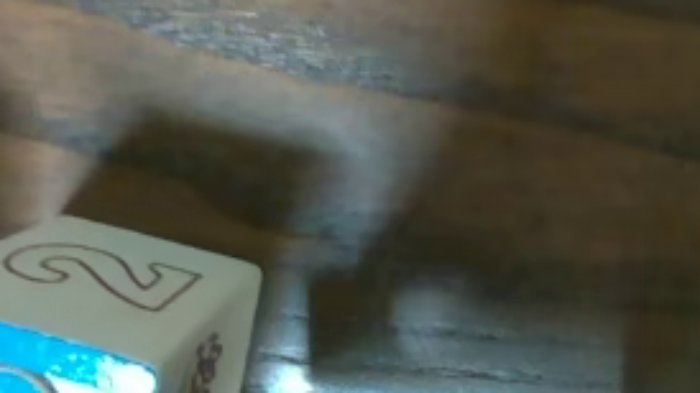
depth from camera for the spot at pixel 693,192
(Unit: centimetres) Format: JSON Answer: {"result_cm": 9.3}
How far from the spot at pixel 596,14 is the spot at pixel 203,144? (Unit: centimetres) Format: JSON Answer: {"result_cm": 5.1}
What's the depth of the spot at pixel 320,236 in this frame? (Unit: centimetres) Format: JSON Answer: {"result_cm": 10.5}
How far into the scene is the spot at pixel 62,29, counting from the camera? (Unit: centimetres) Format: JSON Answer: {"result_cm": 10.7}
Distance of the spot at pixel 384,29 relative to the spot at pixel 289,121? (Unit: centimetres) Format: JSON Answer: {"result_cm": 1.6}
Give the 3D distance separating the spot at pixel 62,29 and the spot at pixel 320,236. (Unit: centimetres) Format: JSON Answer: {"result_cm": 4.2}
